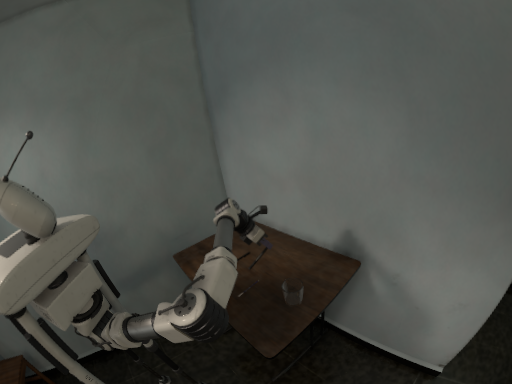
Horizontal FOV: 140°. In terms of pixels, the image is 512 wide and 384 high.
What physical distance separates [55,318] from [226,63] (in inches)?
55.48

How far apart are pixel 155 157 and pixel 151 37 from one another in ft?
2.885

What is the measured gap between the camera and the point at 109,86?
97.7 centimetres

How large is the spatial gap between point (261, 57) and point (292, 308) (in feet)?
3.753

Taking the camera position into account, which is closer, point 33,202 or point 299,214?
point 33,202

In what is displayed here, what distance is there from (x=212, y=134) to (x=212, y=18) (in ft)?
2.843

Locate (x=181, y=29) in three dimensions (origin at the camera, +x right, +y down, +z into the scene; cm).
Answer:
(-55.9, -121.8, 117.0)

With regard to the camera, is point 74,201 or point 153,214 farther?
point 153,214

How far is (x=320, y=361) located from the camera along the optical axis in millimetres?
1001

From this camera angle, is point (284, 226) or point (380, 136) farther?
point (284, 226)

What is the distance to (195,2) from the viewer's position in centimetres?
108.5

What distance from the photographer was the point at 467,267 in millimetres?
462

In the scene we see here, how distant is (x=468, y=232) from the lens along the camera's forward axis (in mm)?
450

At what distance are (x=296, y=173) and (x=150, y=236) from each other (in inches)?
42.16

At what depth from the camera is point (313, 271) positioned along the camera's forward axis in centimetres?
88.1

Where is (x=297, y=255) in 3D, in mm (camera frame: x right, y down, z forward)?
(210, 322, 1016)

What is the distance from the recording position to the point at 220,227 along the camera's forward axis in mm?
542

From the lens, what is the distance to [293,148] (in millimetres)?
986

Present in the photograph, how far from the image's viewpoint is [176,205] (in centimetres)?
142.8

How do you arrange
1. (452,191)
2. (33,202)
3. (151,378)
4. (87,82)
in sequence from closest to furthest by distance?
(33,202)
(452,191)
(87,82)
(151,378)

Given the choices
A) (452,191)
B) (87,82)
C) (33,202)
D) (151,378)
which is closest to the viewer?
(33,202)

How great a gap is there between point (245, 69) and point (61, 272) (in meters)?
1.188

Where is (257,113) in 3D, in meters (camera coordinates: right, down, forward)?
(0.008, -0.426, 1.084)
